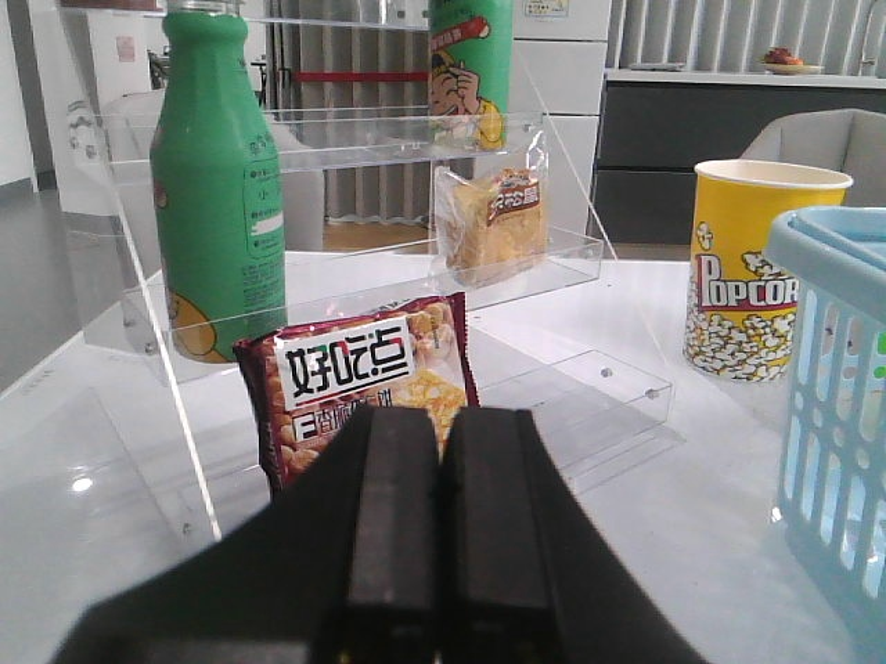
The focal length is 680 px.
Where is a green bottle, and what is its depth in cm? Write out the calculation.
Location: (213, 180)
Opposite edges: (152, 185), (279, 175)
Size in the image = √((279 - 152)² + (185 - 175)²) = 127 px
Real size ≈ 6.3 cm
Distance from the camera = focal length × real size / size in the image = 680 × 6.3 / 127 = 33.7 cm
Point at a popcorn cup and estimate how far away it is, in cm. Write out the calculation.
Location: (755, 271)
Opposite edges: (759, 380), (774, 162)
Size in the image = √((774 - 759)² + (380 - 162)²) = 219 px
Real size ≈ 19.4 cm
Distance from the camera = focal length × real size / size in the image = 680 × 19.4 / 219 = 60.2 cm
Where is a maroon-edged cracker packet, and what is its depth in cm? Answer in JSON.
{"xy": [368, 381], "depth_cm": 37.1}
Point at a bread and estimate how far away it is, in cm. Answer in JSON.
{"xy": [486, 219], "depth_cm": 47.7}
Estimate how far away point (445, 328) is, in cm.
40.5
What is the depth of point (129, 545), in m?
0.384
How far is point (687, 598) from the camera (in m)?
0.359
